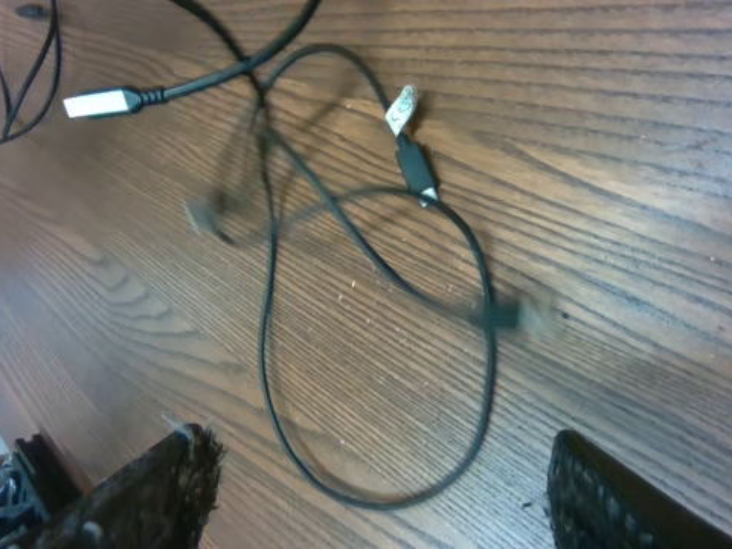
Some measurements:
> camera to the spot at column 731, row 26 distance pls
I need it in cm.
Approximately 15 centimetres.
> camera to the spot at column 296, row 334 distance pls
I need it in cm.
Approximately 27 centimetres.
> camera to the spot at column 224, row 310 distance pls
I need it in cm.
Approximately 31 centimetres.
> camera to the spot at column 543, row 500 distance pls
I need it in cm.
Approximately 19 centimetres.
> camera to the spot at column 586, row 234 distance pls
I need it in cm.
Approximately 18 centimetres.
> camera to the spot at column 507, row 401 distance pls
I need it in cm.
Approximately 20 centimetres.
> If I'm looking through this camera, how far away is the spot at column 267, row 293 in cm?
Its depth is about 28 centimetres.
